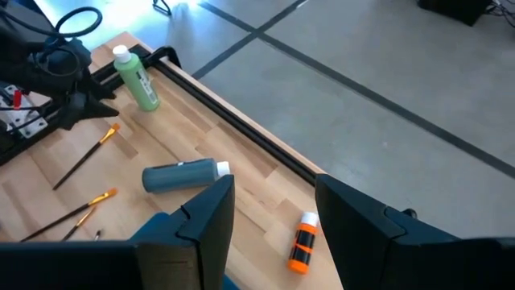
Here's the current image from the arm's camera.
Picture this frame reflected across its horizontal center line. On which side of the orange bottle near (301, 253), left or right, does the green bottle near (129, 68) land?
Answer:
left
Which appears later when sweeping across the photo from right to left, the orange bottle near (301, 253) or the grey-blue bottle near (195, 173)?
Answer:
the grey-blue bottle
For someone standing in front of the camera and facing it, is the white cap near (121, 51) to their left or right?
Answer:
right
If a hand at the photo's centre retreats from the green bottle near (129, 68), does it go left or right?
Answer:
right
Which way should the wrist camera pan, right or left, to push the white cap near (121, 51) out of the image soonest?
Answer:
right
